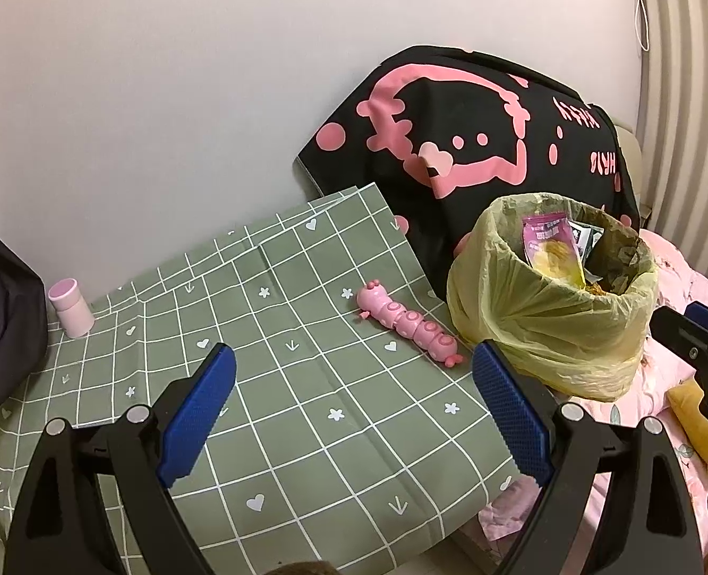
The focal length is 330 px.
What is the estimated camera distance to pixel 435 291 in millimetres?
435

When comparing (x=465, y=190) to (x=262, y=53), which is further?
(x=465, y=190)

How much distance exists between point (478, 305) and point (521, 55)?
64.5 cm

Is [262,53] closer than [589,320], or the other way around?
[589,320]

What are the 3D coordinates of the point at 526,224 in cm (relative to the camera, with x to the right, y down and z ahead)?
(20.0, -7.0, 33.6)

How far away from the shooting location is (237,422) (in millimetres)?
264

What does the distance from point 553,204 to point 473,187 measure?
4.75 inches

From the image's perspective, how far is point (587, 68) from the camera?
0.68 m

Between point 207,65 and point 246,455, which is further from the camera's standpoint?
point 207,65

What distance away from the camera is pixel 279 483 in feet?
0.72

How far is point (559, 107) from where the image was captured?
1.778 feet

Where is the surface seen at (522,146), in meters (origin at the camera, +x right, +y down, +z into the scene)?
(0.280, -0.227, 0.450)

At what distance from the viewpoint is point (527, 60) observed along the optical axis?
0.55 m

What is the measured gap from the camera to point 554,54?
1.895 ft

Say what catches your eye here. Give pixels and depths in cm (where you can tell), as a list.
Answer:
- yellow-green bag [553,315]: 25.3 cm
- green checked tablecloth [271,379]: 30.8 cm
- purple-and-yellow snack packet [553,251]: 30.8 cm
- pink caterpillar toy [409,326]: 35.1 cm
- small pink cup [70,307]

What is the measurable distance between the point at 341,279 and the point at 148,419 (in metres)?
0.35

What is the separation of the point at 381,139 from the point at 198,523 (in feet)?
1.63

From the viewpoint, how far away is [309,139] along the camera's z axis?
1.421 feet
